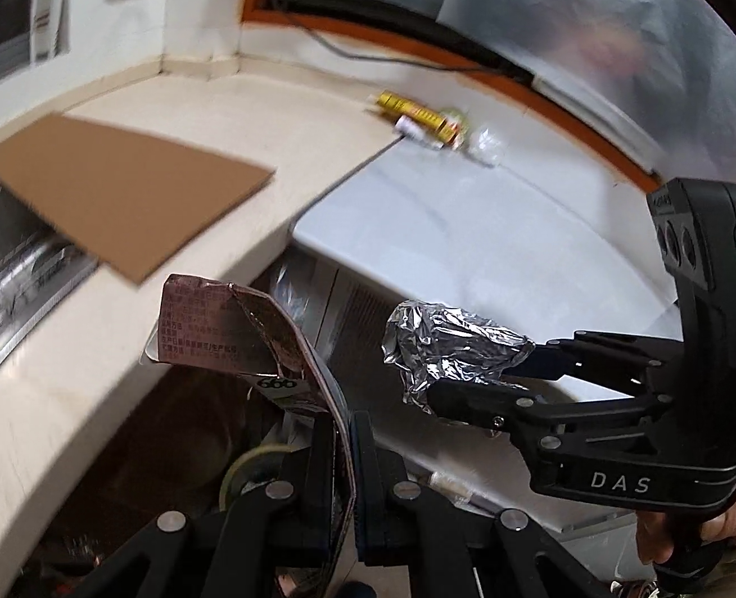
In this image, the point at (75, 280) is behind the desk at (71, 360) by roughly 3.2 cm.
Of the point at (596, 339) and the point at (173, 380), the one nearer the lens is the point at (596, 339).
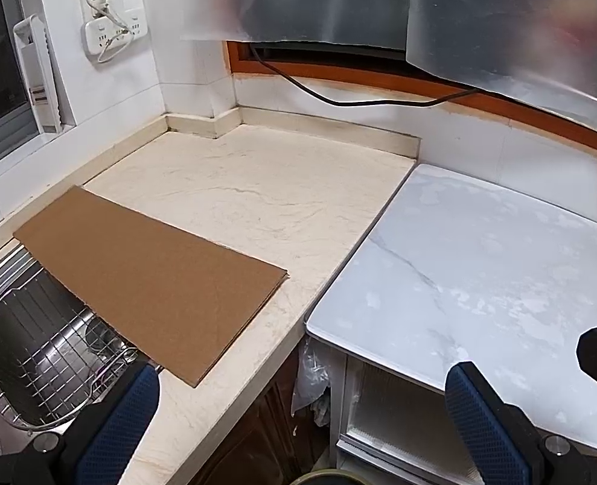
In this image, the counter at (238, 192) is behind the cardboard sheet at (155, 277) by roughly 14.4 cm.
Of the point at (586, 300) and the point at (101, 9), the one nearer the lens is the point at (586, 300).
